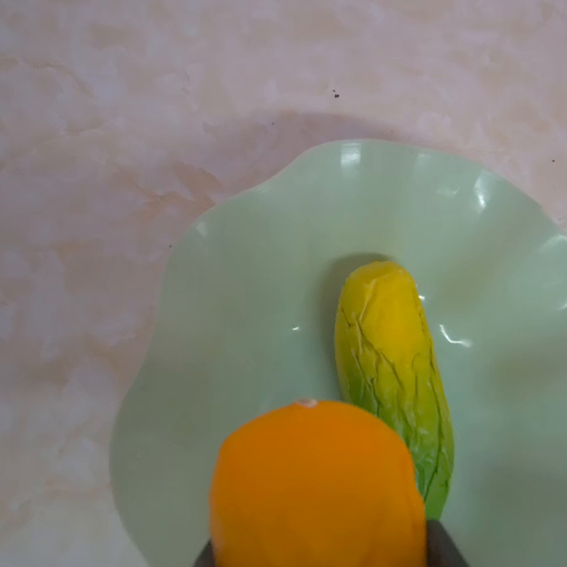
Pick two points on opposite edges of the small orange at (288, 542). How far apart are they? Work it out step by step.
True span ≈ 4.1 cm
Edges: (213, 548), (425, 534)
Span in the image = √((425 - 213)² + (548 - 534)²) = 212 px
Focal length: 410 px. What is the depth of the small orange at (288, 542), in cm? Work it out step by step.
Distance from the camera = focal length · true span / span in the image = 410 · 4.1 / 212 = 7.9 cm
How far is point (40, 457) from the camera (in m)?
0.185
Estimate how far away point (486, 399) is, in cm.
22.9
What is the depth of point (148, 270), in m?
0.212
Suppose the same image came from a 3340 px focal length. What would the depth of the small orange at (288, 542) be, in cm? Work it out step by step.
Distance from the camera = focal length · true span / span in the image = 3340 · 4.1 / 212 = 64.6 cm
